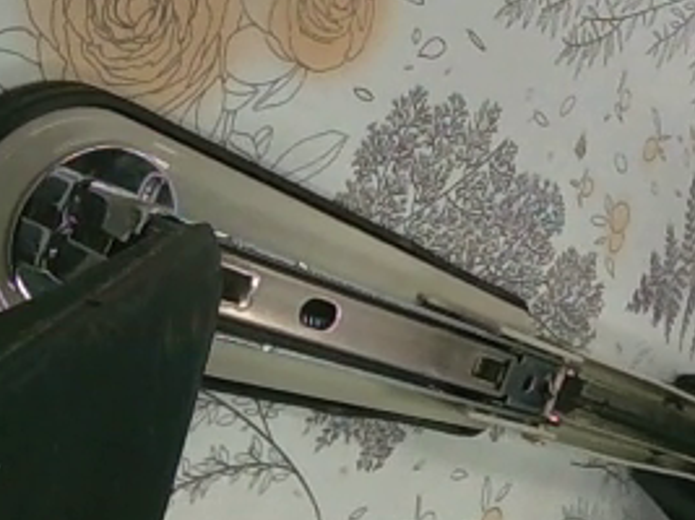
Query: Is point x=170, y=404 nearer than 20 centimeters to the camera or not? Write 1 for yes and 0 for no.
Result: 1
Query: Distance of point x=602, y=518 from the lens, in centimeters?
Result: 35.1 centimeters.
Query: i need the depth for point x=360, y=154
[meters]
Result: 0.216 meters.
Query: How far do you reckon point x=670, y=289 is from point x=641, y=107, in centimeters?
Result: 7.8 centimeters.
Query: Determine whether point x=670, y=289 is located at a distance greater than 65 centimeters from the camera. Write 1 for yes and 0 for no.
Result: 0
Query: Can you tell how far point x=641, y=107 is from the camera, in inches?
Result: 11.6 inches.
